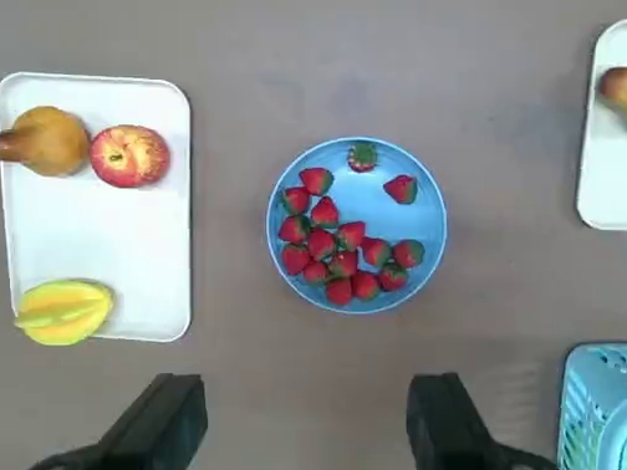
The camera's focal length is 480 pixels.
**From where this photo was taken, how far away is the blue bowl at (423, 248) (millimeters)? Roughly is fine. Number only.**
537

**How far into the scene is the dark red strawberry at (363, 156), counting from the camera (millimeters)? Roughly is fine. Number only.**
521

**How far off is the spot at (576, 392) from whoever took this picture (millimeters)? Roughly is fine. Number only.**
514

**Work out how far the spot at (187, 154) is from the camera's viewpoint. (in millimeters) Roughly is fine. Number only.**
554

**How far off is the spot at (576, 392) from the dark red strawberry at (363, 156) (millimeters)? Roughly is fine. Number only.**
352

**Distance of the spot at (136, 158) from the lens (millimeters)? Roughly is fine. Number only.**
507

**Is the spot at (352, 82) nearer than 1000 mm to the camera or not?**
Yes

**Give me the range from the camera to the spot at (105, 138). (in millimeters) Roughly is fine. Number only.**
505

